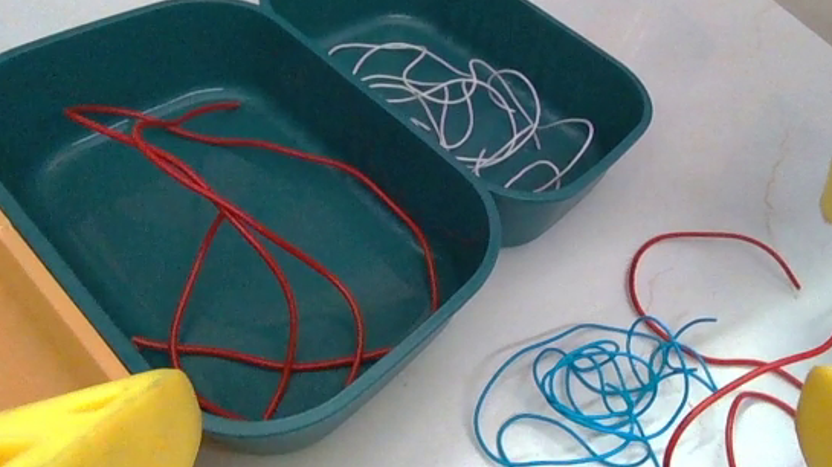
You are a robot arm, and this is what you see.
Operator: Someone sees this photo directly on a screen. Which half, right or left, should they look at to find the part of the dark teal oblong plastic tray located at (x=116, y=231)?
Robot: Left
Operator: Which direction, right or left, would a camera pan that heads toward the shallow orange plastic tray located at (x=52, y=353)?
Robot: Left
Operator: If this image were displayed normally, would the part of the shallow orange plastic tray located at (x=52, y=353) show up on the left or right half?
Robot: Left
